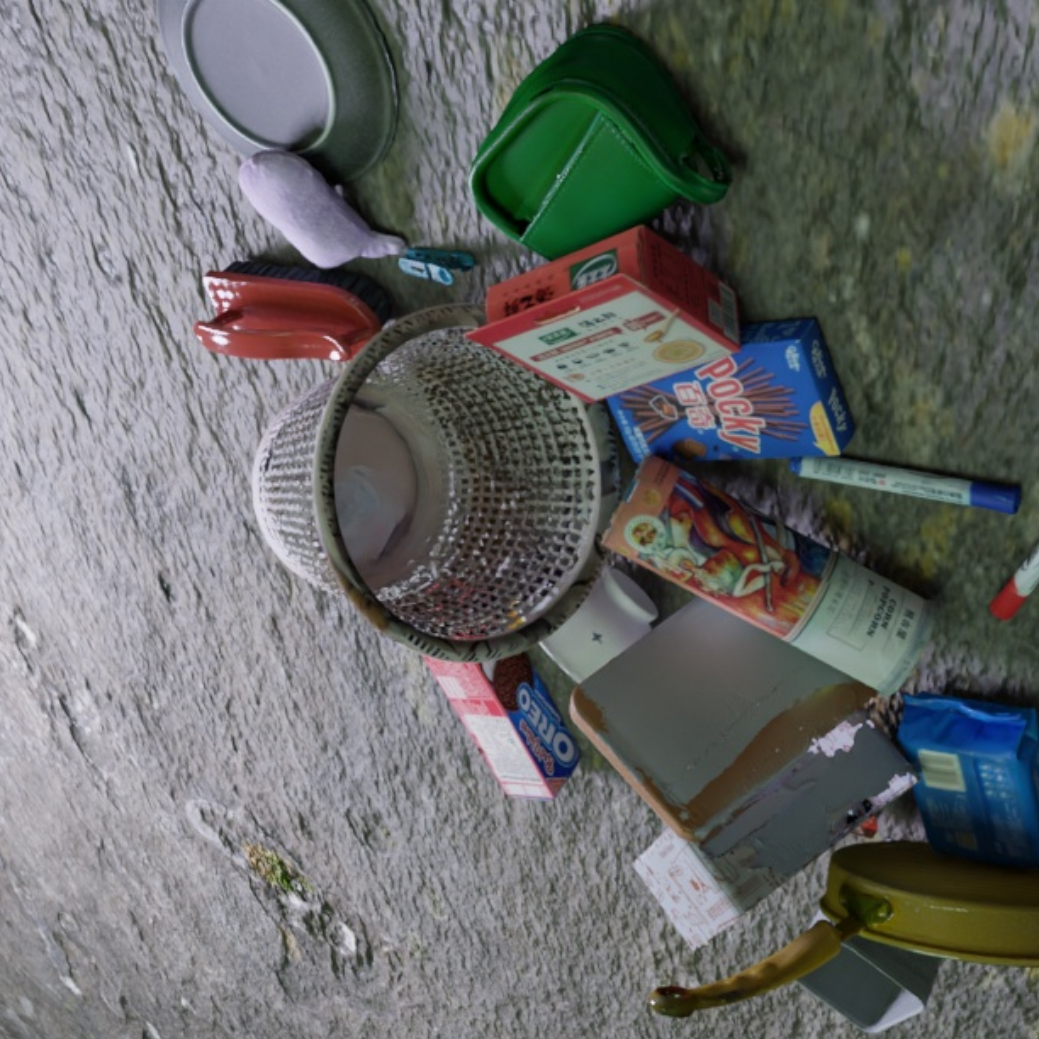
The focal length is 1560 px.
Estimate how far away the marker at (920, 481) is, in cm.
96.0
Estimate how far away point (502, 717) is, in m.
1.276
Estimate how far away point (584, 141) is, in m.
0.847
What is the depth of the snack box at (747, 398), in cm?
97.5
